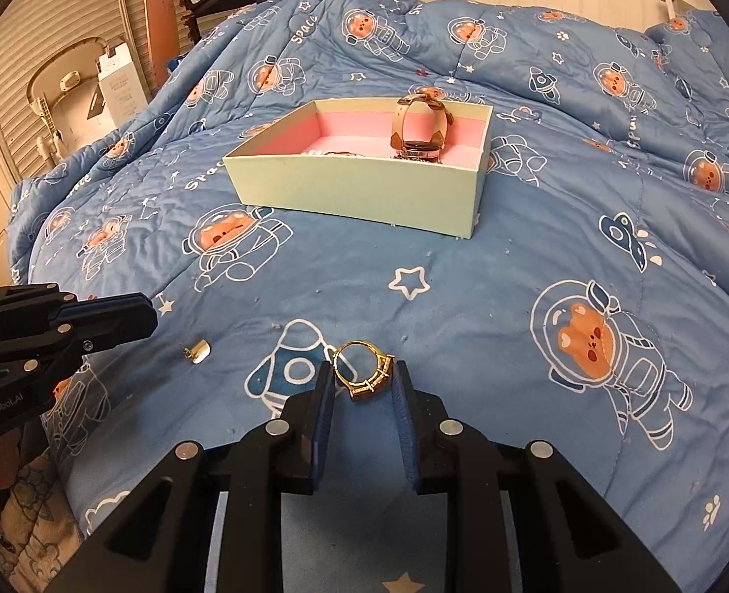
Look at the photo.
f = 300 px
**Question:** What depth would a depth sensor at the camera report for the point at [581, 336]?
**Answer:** Its depth is about 12.7 centimetres.

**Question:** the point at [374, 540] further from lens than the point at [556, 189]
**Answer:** No

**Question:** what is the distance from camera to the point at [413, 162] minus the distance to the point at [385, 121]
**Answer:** That's about -12.5 centimetres.

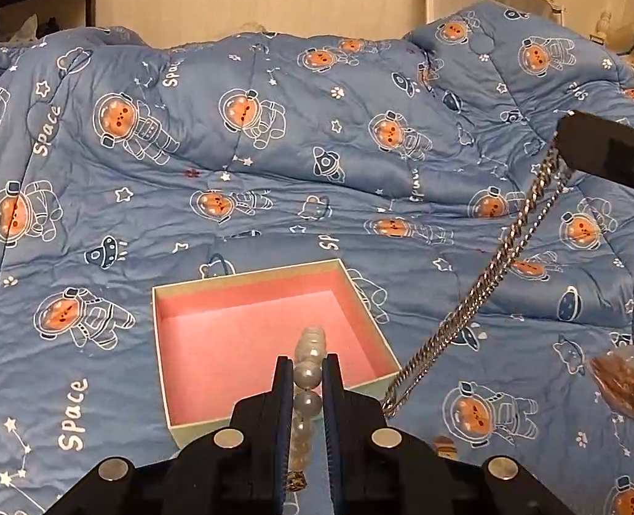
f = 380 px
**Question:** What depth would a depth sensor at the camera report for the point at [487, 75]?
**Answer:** Its depth is about 65.3 centimetres.

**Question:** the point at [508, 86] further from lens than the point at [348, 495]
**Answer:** Yes

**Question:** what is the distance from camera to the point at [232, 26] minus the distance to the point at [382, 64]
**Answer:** That's about 49.0 centimetres.

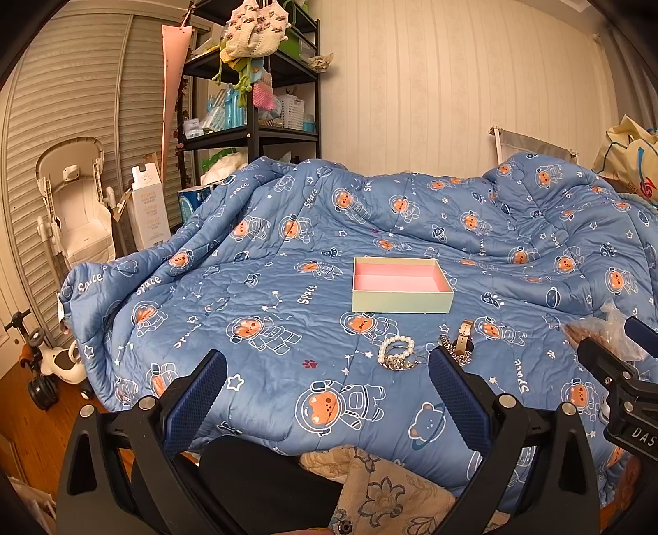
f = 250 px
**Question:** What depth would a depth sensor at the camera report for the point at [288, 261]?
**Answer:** Its depth is about 66.4 centimetres.

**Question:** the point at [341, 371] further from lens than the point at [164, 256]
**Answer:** No

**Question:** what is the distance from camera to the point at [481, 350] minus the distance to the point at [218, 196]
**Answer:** That's about -36.5 centimetres.

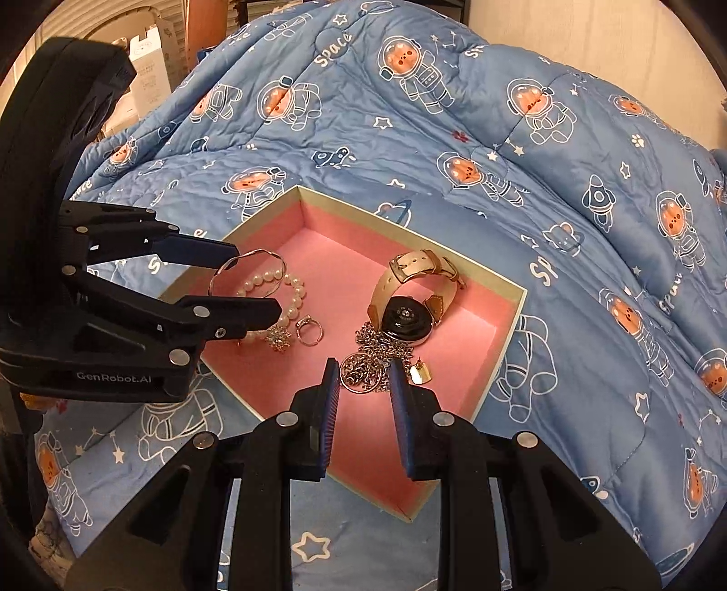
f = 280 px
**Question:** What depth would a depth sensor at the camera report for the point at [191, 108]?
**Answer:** Its depth is about 35.0 centimetres.

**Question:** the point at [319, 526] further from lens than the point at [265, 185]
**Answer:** No

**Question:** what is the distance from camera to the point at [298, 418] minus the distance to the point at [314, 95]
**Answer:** That's about -25.3 centimetres.

